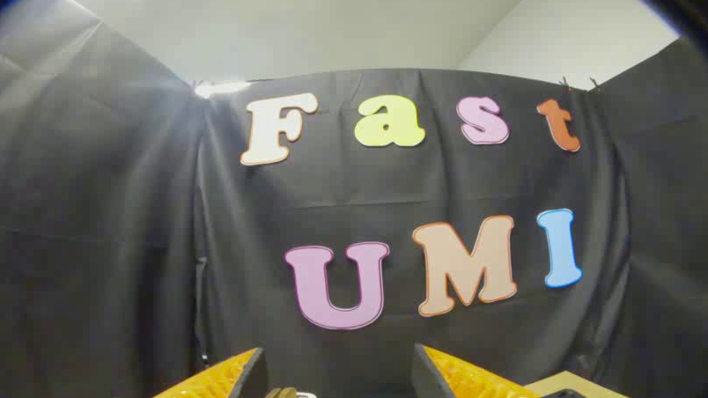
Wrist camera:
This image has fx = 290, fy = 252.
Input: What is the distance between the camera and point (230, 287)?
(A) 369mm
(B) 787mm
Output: (B)
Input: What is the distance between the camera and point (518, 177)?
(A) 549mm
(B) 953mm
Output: (B)
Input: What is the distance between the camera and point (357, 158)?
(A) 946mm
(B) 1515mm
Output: (A)
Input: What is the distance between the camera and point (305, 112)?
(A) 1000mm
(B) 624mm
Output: (A)
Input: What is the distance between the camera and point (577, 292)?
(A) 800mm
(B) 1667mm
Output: (A)
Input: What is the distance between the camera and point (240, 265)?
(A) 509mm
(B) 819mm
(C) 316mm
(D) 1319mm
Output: (B)
